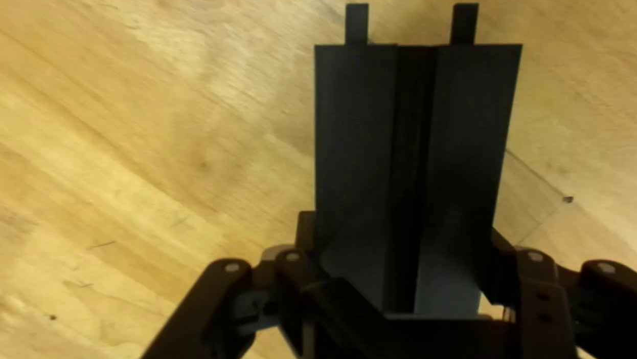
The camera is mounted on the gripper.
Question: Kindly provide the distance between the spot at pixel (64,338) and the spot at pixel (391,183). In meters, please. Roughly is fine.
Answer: 0.31

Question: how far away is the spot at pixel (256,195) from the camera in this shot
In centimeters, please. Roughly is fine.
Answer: 25

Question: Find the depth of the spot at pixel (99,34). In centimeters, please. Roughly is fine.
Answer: 22

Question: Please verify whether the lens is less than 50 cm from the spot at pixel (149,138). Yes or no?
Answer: Yes

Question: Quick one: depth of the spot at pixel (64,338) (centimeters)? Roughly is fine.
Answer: 30

